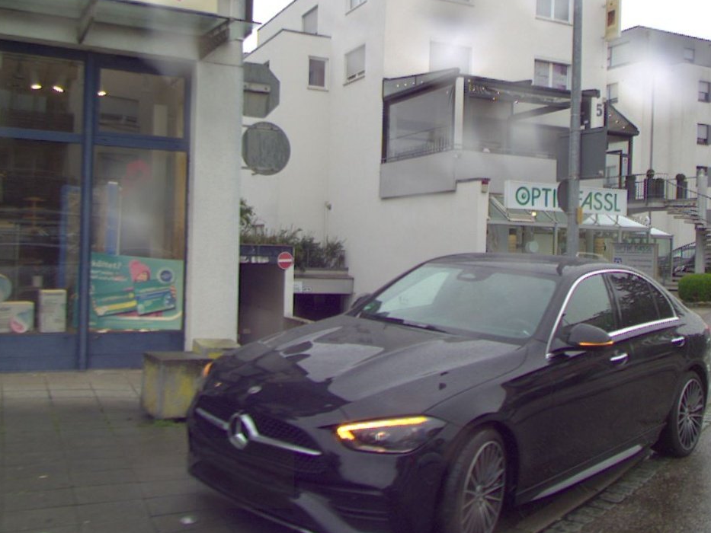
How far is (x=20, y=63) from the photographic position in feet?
24.8

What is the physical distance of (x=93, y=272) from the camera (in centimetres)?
776

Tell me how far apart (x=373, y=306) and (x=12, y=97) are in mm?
6872

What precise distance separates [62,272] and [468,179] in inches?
634

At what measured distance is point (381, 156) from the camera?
2797 cm

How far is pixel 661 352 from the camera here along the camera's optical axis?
5268 millimetres

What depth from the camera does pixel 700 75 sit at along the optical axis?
51.5 m

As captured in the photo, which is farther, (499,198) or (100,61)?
(499,198)

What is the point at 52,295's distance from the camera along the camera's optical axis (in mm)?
7305

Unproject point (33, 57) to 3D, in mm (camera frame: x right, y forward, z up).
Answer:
(-3253, 7510, 2035)

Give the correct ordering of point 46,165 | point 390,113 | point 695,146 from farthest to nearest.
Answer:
point 695,146 > point 390,113 > point 46,165

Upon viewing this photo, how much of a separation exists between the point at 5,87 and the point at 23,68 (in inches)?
64.1

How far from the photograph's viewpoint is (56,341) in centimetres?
730

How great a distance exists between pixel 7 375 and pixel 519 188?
18.3 meters

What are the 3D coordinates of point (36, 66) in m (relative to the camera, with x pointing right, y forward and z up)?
(-3.46, 8.06, 2.08)

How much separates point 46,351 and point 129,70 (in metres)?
2.91

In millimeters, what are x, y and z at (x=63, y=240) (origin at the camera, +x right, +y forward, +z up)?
(-2828, 7260, 249)

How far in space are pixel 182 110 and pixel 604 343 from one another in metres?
5.17

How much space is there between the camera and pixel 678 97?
170ft

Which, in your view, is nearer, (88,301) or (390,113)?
(88,301)

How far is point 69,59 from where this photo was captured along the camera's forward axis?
25.0 ft

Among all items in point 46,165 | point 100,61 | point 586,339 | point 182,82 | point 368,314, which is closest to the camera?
point 586,339

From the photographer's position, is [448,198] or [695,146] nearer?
[448,198]
